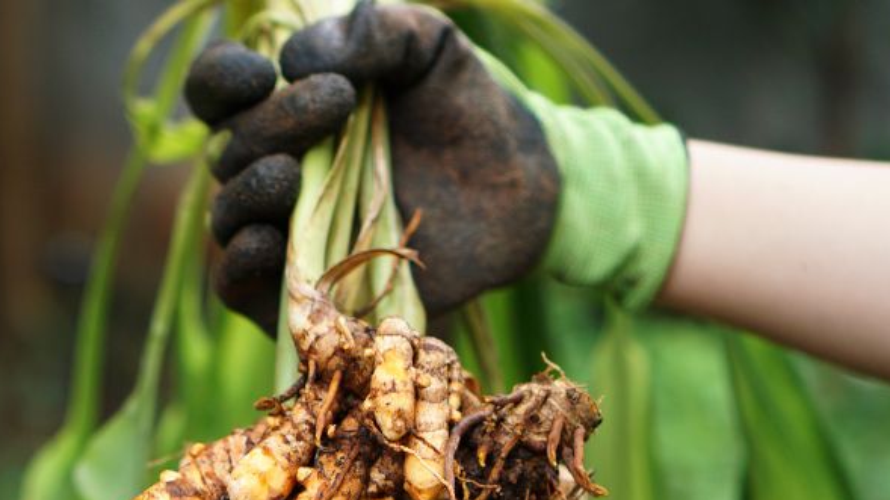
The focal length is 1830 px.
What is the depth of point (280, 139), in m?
0.714
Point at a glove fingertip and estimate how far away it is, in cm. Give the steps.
Pixel: (253, 274)
Endpoints: (253, 320), (254, 224)
Span in pixels = sqrt((254 - 253)^2 + (320 - 224)^2) = 96 px
True span: about 3.9 cm
Depth = focal length * true span / span in pixels = 1830 * 3.9 / 96 = 74.3 cm
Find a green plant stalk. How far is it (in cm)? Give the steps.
Pixel: (98, 305)
Endpoints: (80, 444), (132, 151)
Span in pixels = sqrt((132 - 80)^2 + (444 - 151)^2) = 298 px
True span: about 14.8 cm
Depth = focal length * true span / span in pixels = 1830 * 14.8 / 298 = 90.9 cm
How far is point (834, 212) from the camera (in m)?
0.739
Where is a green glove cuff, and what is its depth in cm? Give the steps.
Pixel: (609, 197)
Endpoints: (488, 55), (648, 302)
Span in pixels = sqrt((648 - 488)^2 + (302 - 55)^2) = 294 px
True span: about 12.4 cm
Depth = focal length * true span / span in pixels = 1830 * 12.4 / 294 = 77.2 cm
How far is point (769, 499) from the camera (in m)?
0.887
